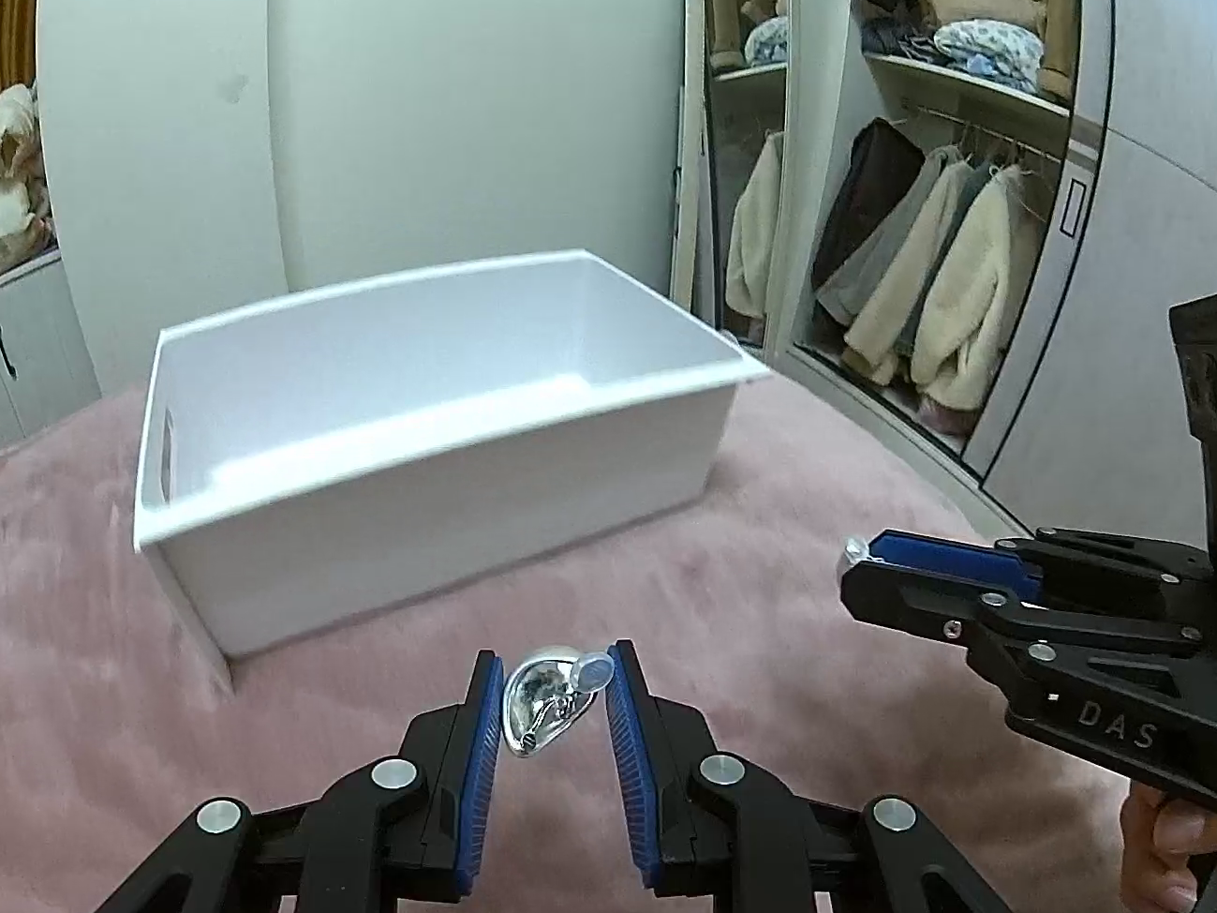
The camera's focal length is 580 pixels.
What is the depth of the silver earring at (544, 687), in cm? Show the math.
Real size ~ 1.6 cm
Endpoints: (522, 664), (574, 720)
Size in pixels = sqrt((574 - 522)**2 + (720 - 664)**2) = 76 px
Distance = focal length * real size / size in pixels = 580 * 1.6 / 76 = 12.2 cm
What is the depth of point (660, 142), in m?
1.076
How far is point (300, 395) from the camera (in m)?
0.332
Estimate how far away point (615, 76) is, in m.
0.933
